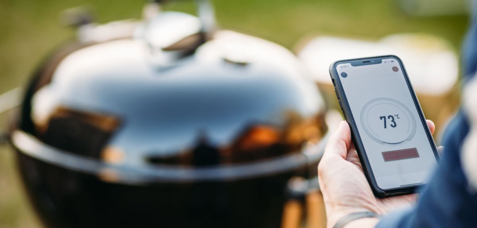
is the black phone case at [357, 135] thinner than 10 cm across yes
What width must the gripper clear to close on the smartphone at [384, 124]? 7.5 cm
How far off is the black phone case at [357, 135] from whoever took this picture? 69.9 cm
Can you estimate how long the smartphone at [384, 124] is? 14.3 cm
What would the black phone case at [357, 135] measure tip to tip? 14.0 cm
